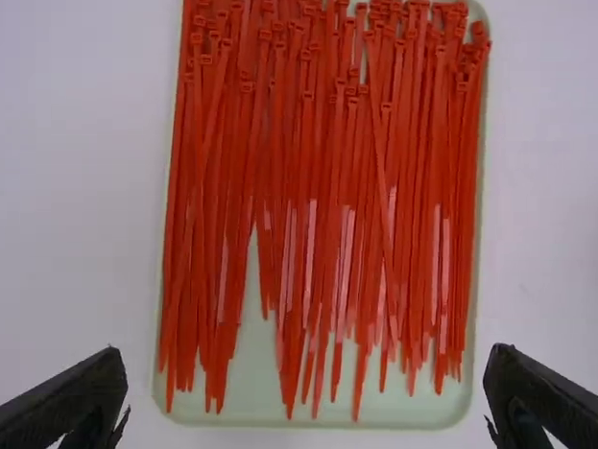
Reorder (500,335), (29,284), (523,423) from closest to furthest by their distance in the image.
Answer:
1. (523,423)
2. (29,284)
3. (500,335)

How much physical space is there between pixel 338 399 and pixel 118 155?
268 mm

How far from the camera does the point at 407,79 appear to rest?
0.317 metres

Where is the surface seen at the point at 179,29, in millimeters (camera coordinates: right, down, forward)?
(-99, -161, 310)

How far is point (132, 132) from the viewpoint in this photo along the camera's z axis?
30.3 cm

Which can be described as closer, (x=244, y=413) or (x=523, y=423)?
(x=523, y=423)

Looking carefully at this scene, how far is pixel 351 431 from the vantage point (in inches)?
12.13

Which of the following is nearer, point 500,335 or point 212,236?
point 212,236

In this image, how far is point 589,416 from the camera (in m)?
0.060

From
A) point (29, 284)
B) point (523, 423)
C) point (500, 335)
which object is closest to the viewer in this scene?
point (523, 423)

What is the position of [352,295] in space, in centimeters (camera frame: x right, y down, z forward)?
(4.4, 5.8, 30.9)

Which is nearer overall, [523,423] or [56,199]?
[523,423]

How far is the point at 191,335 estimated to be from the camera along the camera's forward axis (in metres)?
0.295

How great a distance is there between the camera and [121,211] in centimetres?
30.0

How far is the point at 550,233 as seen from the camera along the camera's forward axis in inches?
13.16

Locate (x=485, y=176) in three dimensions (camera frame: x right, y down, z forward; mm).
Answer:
(164, -43, 327)

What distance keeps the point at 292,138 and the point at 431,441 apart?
284 millimetres

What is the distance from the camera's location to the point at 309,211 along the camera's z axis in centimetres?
30.8

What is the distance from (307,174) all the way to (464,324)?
185mm

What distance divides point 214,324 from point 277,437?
0.351 ft

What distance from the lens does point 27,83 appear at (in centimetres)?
29.8

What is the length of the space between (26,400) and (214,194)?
0.786 feet

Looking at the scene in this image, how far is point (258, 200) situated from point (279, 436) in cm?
19.5
